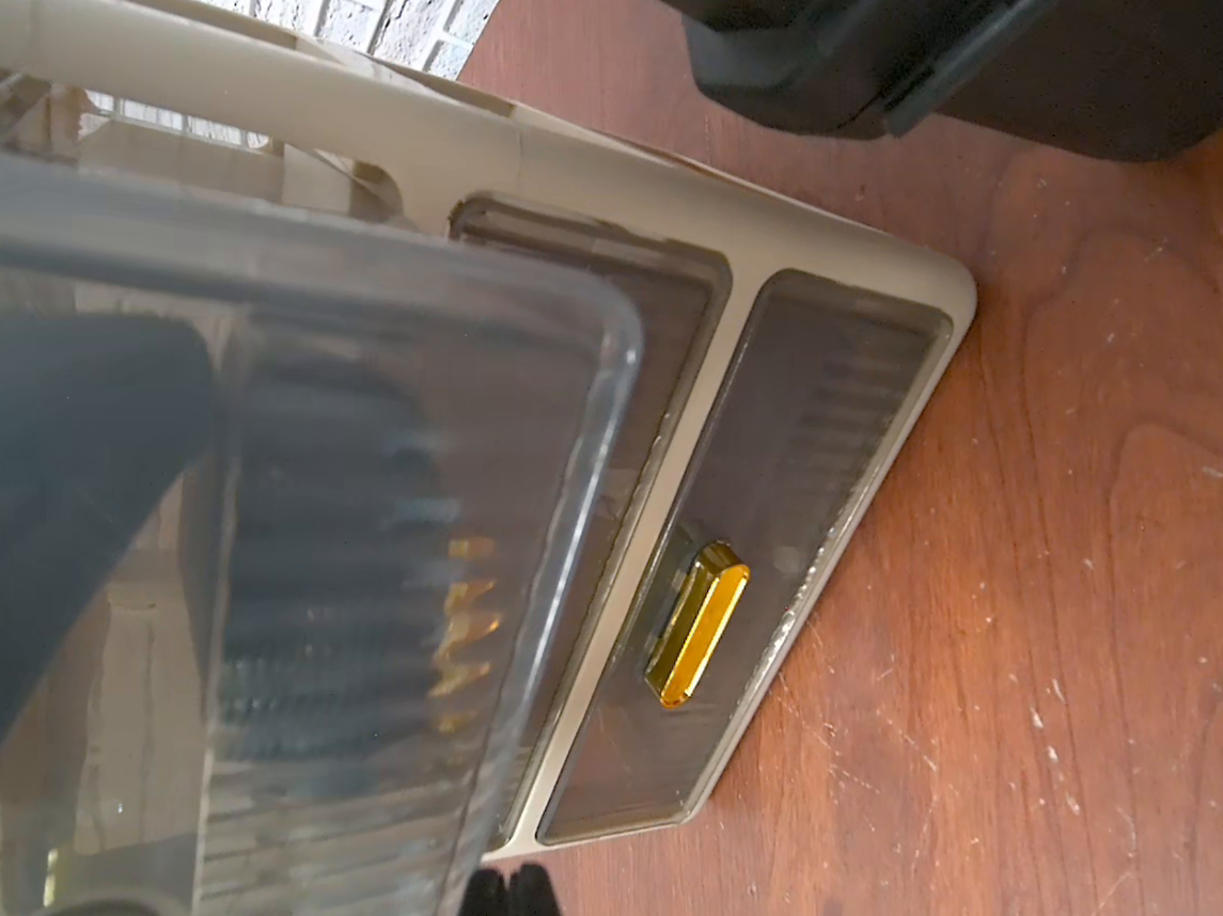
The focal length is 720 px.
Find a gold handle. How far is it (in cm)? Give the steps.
Position in the image: (717, 574)
Endpoints: (658, 698), (730, 548)
Span in pixels = √((730 - 658)² + (698 - 548)²) = 166 px
Real span ≈ 4.8 cm
Distance from the camera = focal length · real span / span in pixels = 720 · 4.8 / 166 = 20.8 cm
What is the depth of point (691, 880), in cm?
28.4
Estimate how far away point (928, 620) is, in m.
0.200
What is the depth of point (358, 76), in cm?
11.0
